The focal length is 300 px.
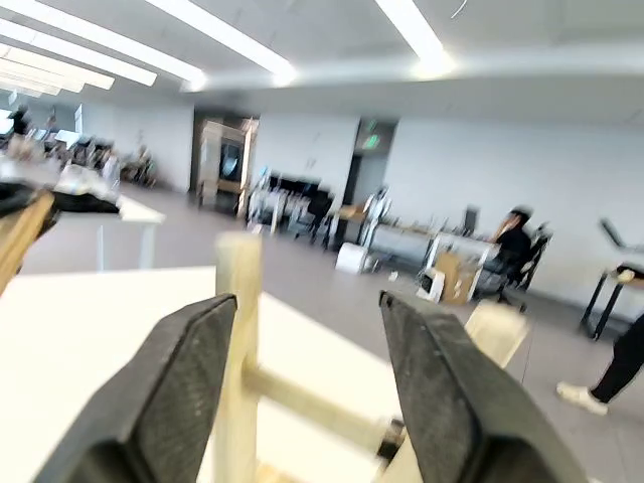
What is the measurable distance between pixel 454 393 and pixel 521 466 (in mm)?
14

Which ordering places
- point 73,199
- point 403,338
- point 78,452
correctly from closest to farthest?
point 78,452
point 403,338
point 73,199

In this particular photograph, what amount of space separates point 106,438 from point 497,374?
70 millimetres

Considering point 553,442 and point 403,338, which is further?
point 403,338

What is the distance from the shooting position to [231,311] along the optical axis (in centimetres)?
9.5

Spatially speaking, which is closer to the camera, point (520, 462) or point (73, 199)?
point (520, 462)

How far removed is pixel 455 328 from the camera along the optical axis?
0.230 ft

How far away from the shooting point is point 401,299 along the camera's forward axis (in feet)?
0.28

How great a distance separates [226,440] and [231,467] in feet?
0.08

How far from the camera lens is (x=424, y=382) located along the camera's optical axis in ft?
0.23

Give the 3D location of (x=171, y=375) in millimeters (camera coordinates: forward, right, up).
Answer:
(62, -29, -22)

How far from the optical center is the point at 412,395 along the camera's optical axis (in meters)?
0.08

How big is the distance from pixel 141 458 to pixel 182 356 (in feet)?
0.06

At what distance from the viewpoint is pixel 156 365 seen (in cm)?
6.2

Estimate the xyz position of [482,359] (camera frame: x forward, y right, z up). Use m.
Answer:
(0.062, 0.034, -0.018)

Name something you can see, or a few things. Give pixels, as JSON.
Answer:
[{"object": "standing legs", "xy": [238, 333]}]

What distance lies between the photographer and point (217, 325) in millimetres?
84

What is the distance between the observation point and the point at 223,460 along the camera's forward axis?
0.20m
